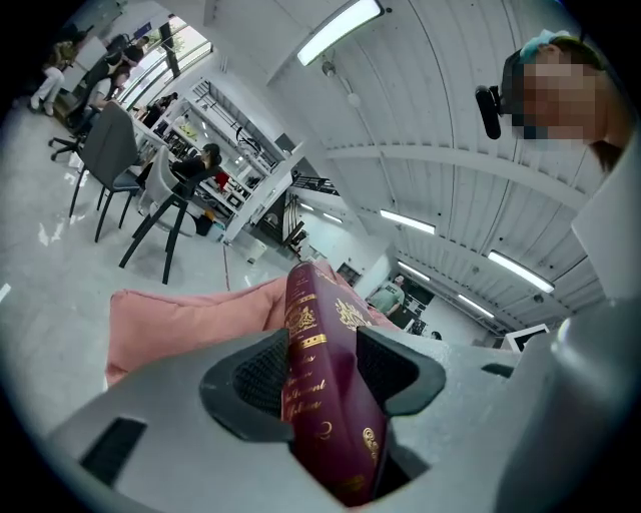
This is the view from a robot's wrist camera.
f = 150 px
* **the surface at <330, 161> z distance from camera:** 3.33 m
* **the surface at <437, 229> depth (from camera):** 2.76 m
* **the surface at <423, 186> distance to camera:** 2.17 m
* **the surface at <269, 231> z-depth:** 5.03 m
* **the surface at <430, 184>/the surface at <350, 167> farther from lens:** the surface at <350, 167>
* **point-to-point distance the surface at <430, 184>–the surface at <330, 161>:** 2.32 m
